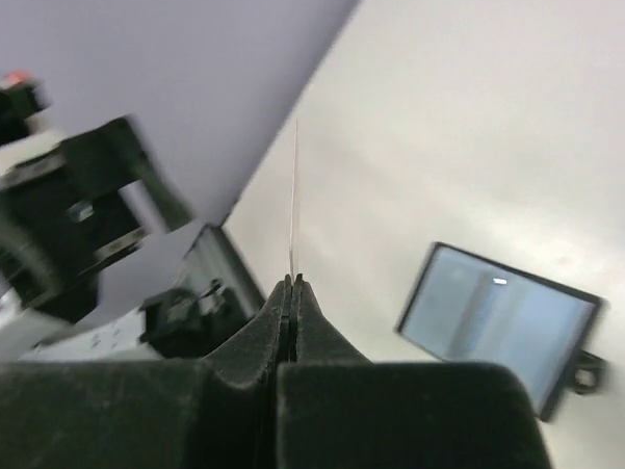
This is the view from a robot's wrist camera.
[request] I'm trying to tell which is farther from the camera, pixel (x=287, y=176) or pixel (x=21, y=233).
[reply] Pixel (x=287, y=176)
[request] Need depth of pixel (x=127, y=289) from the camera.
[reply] Roughly 0.826m
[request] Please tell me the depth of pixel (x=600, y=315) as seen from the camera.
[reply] Roughly 0.299m
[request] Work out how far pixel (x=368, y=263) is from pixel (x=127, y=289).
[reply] Roughly 0.566m
